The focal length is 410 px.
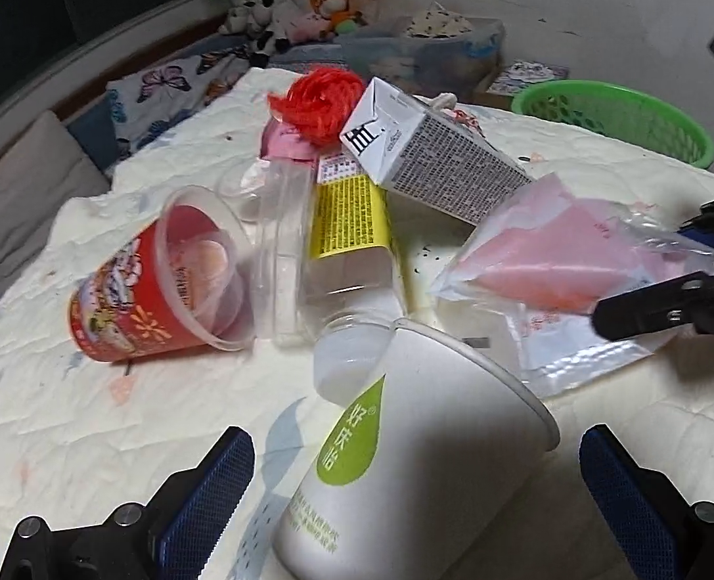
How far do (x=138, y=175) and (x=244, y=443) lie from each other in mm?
472

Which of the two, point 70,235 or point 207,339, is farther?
point 70,235

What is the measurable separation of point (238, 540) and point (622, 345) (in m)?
0.188

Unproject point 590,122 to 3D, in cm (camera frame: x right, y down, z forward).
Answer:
(34.7, -26.7, 51.0)

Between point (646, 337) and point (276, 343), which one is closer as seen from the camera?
point (646, 337)

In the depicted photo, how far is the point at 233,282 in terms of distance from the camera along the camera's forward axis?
214 mm

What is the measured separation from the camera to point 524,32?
36.62 inches

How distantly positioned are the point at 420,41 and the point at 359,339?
39.36 inches

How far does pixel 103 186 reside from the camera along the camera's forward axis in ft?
4.050

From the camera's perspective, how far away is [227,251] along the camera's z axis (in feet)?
0.736

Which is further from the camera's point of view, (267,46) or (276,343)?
(267,46)

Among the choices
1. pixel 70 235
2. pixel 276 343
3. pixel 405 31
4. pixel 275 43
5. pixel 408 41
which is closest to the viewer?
pixel 276 343

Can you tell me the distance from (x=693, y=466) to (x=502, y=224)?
0.469 ft

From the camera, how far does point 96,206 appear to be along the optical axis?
43.6 cm

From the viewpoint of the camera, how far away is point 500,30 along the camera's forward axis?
3.118 ft

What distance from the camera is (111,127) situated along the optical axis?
4.091 ft

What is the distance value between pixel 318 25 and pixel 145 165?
1180mm

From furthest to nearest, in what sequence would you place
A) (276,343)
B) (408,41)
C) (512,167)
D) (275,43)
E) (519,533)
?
(275,43)
(408,41)
(276,343)
(512,167)
(519,533)

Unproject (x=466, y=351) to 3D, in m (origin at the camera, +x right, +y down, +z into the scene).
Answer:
(0.029, 0.016, 0.104)

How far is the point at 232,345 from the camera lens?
8.04 inches

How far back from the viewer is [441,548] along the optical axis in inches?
3.81

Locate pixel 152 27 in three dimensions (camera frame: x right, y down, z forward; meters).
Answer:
(-1.190, -1.455, 1.694)

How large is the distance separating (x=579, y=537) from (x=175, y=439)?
0.653ft
